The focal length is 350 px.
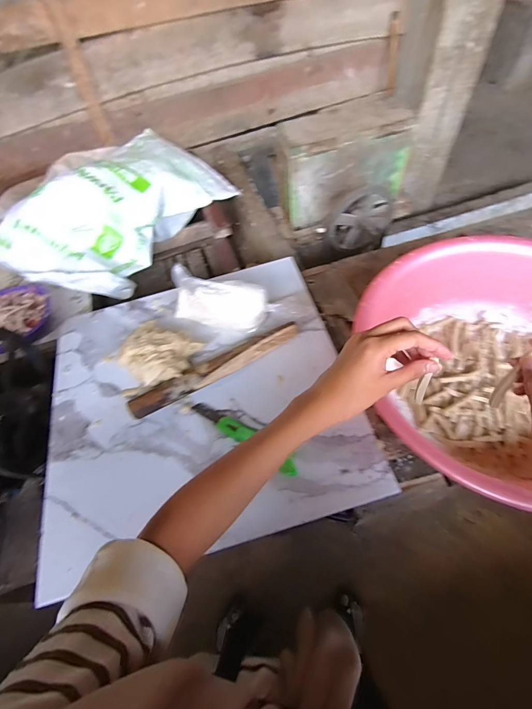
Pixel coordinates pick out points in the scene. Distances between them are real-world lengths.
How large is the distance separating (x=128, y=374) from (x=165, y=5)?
130.6cm

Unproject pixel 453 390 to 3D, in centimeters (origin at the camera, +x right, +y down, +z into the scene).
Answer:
(27.8, 5.4, 52.3)

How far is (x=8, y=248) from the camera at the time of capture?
39.30 inches

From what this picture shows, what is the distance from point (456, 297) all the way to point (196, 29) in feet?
4.38

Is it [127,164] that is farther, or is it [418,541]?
[418,541]

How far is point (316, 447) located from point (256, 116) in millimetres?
1534

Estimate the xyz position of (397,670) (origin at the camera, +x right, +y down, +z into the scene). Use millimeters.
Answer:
(392, 946, 1052)

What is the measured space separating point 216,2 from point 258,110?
1.228 ft

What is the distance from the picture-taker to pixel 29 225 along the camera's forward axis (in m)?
1.00

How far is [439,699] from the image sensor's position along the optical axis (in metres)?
0.98

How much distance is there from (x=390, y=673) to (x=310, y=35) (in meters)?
2.23

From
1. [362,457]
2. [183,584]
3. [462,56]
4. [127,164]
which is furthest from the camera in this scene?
[462,56]

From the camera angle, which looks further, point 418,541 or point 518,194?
point 518,194

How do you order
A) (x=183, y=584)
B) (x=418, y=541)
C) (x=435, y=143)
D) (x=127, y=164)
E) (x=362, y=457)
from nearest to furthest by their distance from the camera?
(x=183, y=584) < (x=362, y=457) < (x=127, y=164) < (x=418, y=541) < (x=435, y=143)

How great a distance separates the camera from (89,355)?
0.67 metres

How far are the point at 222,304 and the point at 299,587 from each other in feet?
3.54

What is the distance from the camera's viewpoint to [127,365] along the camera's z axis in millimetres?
603

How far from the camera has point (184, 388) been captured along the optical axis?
22.28 inches

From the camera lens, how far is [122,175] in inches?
40.89

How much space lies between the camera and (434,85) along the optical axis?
1440 millimetres

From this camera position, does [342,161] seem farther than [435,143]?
No

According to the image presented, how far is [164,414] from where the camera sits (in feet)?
1.90

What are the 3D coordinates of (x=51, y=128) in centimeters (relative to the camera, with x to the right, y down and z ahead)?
(-77.5, -81.6, 127.1)
